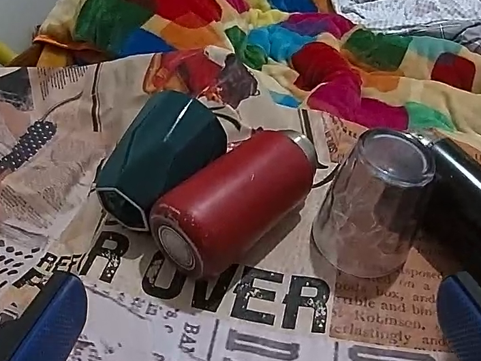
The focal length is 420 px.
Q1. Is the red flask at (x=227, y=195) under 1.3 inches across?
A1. no

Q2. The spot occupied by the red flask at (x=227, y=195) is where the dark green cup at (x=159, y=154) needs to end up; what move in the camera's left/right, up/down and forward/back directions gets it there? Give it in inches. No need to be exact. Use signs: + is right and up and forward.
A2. 2, -1, -1

